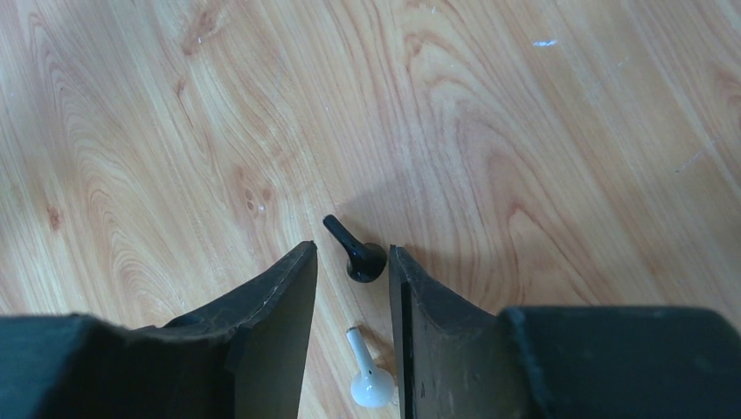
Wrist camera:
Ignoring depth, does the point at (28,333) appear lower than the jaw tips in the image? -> Yes.
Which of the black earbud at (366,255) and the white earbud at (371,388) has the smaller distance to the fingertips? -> The answer is the black earbud.
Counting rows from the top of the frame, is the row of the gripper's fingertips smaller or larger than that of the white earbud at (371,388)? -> The row number is smaller for the gripper's fingertips.
